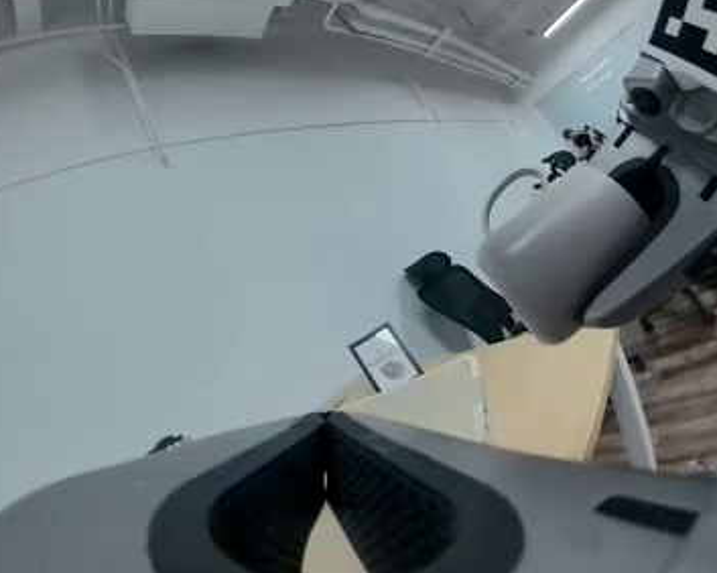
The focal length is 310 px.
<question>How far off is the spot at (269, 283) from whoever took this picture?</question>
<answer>That's 3.9 ft.</answer>
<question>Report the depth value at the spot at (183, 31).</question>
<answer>3.7 ft.</answer>
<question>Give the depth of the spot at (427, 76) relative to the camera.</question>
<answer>I'd estimate 9.2 ft.</answer>
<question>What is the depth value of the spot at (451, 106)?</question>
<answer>Roughly 9.2 ft.</answer>
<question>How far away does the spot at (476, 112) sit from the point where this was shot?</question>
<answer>Approximately 10.3 ft.</answer>
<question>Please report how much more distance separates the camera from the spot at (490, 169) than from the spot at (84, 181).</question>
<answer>6.2 ft more distance.</answer>
